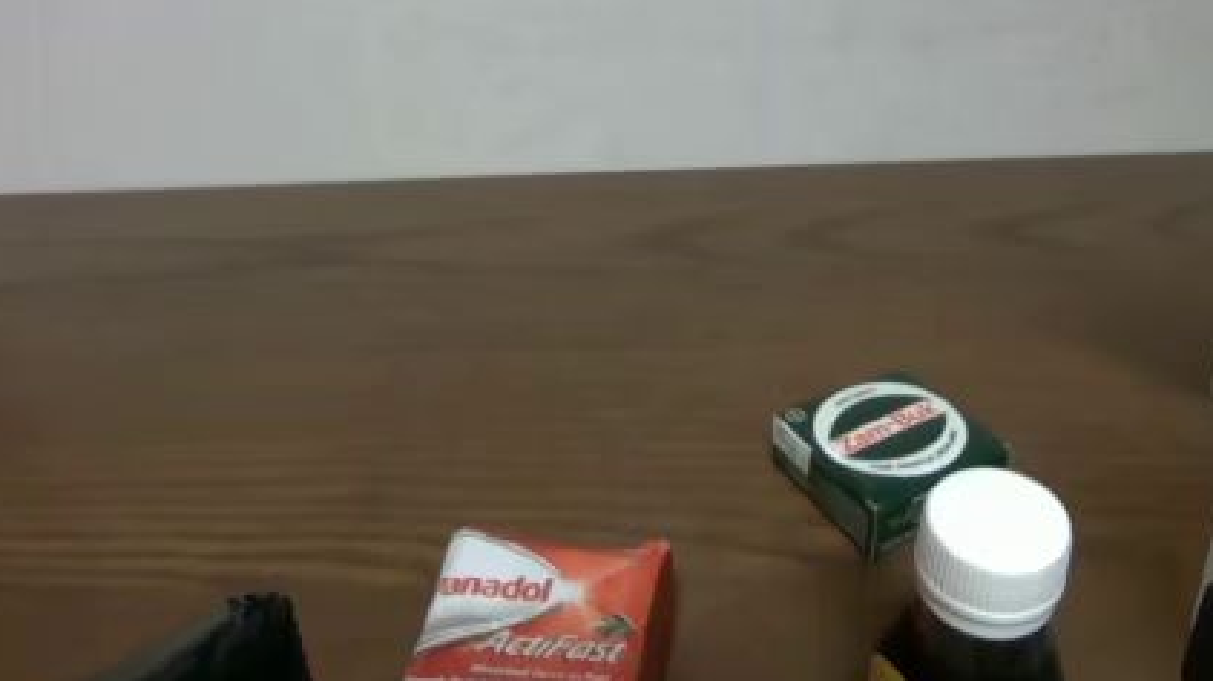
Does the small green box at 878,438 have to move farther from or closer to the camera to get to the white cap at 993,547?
Closer
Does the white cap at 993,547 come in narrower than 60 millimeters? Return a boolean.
True
